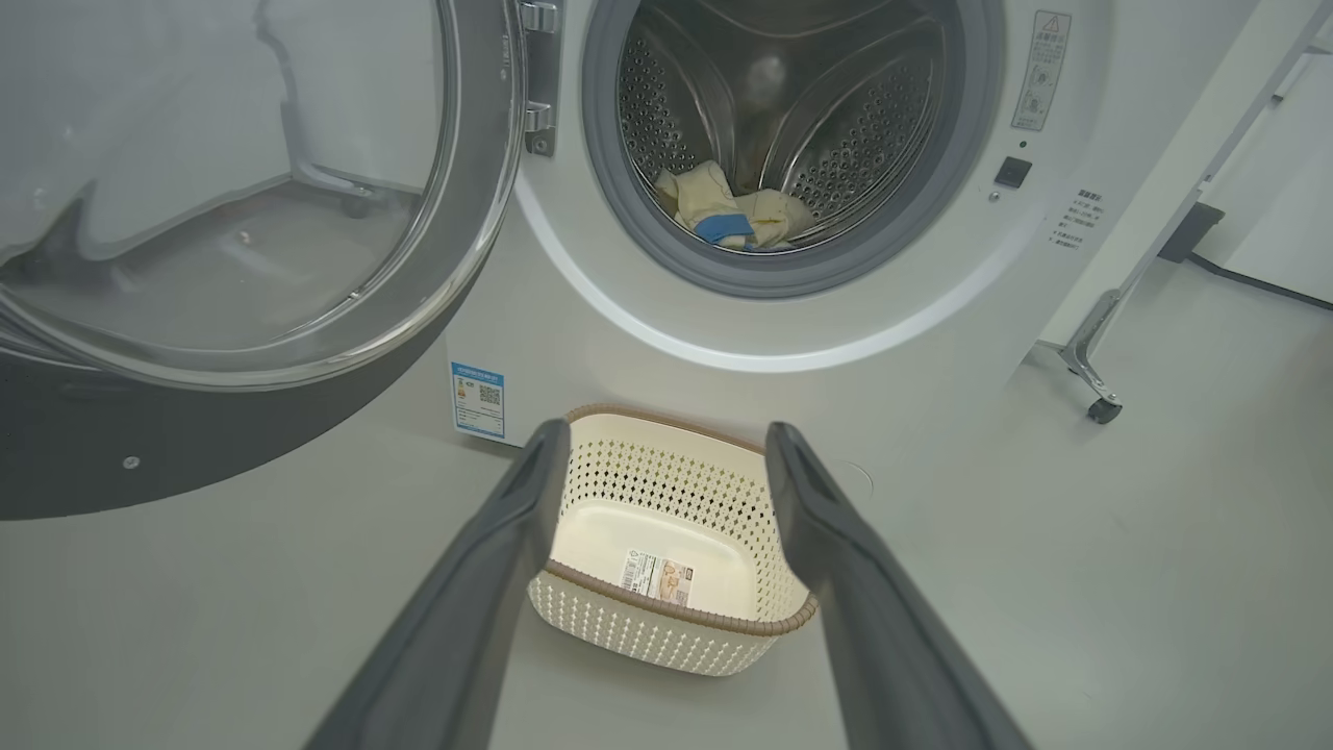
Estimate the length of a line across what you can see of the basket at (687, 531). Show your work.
Physical size ≈ 23.9 cm
Opposite edges: (656, 663), (711, 432)
Size in the image = sqrt((711 - 656)^2 + (663 - 432)^2) = 237 px
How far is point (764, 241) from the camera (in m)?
0.592
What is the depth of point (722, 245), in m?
0.569
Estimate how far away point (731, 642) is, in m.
0.422
